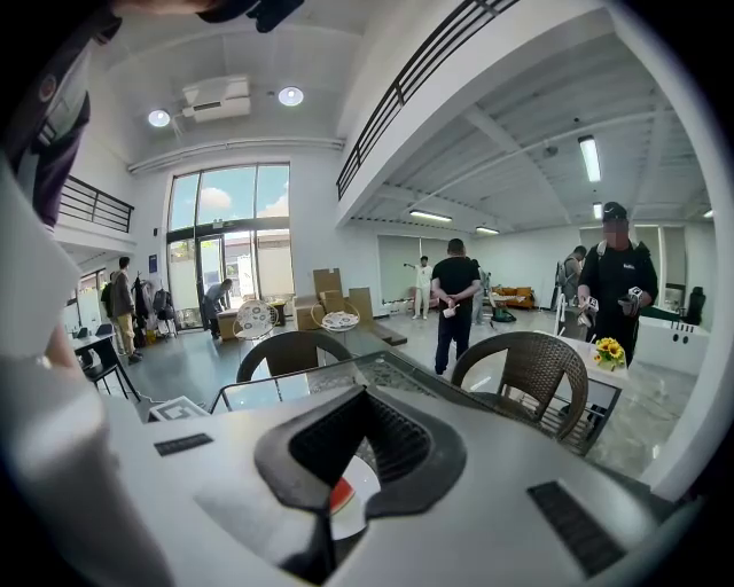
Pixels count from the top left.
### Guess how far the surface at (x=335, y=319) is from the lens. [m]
1.80 m

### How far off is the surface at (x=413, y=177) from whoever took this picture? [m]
2.28 m

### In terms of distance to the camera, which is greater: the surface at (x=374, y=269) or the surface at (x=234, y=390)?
The surface at (x=374, y=269)

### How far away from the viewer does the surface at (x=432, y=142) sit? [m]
1.51 m

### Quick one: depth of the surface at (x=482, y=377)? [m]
1.62 m

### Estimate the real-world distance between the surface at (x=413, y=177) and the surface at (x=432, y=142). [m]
0.77 m

